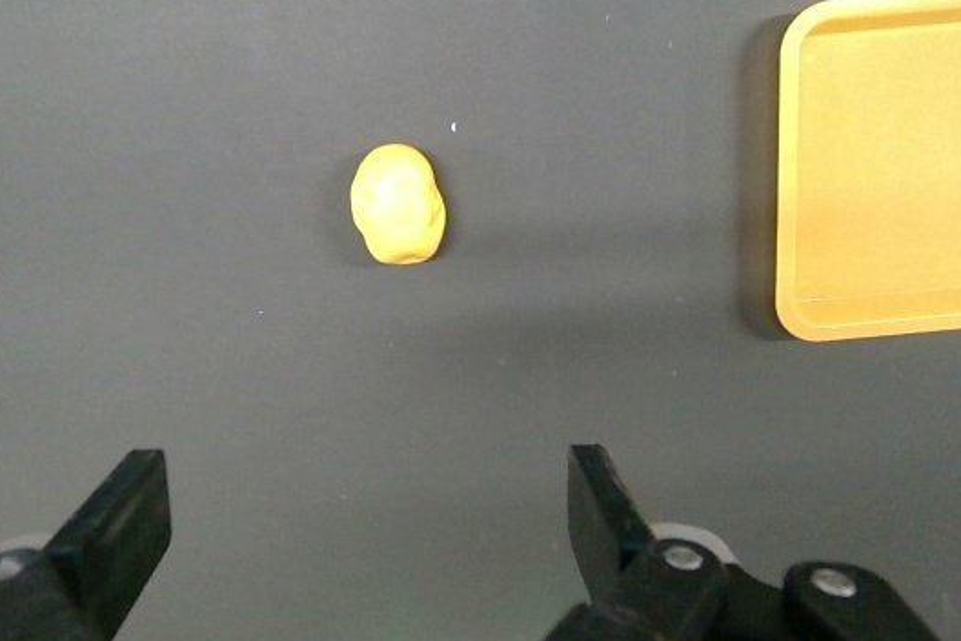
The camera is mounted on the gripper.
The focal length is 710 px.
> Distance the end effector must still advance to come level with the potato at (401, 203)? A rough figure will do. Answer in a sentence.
The potato at (401, 203) lies ahead of the gripper tips, along the gripper axis, by 36 cm.
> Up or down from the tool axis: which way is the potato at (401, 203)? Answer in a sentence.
For pointing at the potato at (401, 203), the required vertical shift in gripper coordinates is up.
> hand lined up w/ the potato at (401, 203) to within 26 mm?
no
